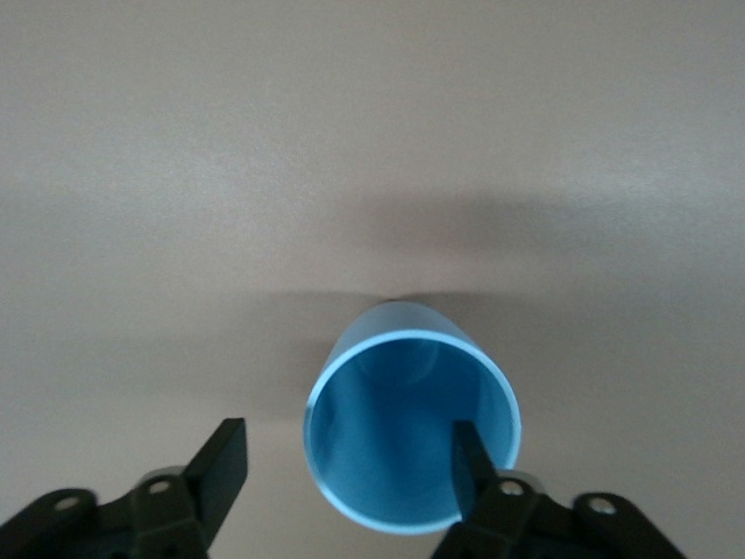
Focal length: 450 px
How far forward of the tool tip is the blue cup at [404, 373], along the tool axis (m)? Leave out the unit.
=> 0.086
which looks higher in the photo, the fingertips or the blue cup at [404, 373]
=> the blue cup at [404, 373]
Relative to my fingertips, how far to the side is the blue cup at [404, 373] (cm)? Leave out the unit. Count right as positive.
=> +2.6
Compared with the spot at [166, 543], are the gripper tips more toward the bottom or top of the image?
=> top
